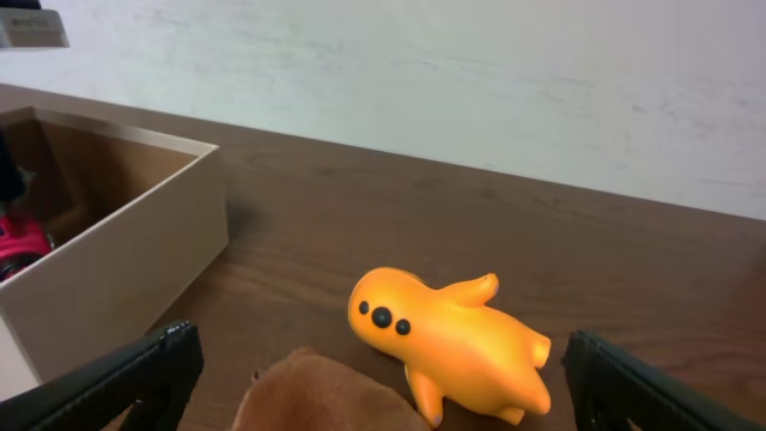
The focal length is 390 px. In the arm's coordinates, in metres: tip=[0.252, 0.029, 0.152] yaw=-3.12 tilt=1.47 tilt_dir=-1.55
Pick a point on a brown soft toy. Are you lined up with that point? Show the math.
Brown soft toy: pixel (309, 395)
Where the gripper would land, going straight down: below the picture
Offset right in the picture ≈ -0.028 m
Offset up in the picture ≈ 0.057 m
Picture right, in the arm's axes = (cos(yaw), sin(yaw)) = (cos(-3.12), sin(-3.12)) = (-1.000, -0.022)
Picture up, in the arm's axes = (-sin(yaw), cos(yaw)) = (0.022, -1.000)
Move = offset right · picture right + offset up · picture up = -0.028 · (-1.000, -0.022) + 0.057 · (0.022, -1.000) = (0.029, -0.056) m
Goal = tip + move = (0.252, 0.029) + (0.029, -0.056) = (0.281, -0.027) m
Length of the move = √(0.029² + (-0.056)²) = 0.063 m
Lined up (within 0.02 m)? 0.063 ≥ 0.02, so no
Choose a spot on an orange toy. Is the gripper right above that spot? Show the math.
Orange toy: pixel (469, 351)
Where the gripper would land, going straight down: below the picture
Offset right in the picture ≈ 0.062 m
Offset up in the picture ≈ 0.099 m
Picture right, in the arm's axes = (cos(yaw), sin(yaw)) = (cos(-3.12), sin(-3.12)) = (-1.000, -0.022)
Picture up, in the arm's axes = (-sin(yaw), cos(yaw)) = (0.022, -1.000)
Move = offset right · picture right + offset up · picture up = 0.062 · (-1.000, -0.022) + 0.099 · (0.022, -1.000) = (-0.060, -0.100) m
Goal = tip + move = (0.252, 0.029) + (-0.060, -0.100) = (0.192, -0.071) m
Length of the move = √((-0.060)² + (-0.100)²) = 0.117 m
Lined up (within 0.02 m)? 0.117 ≥ 0.02, so no
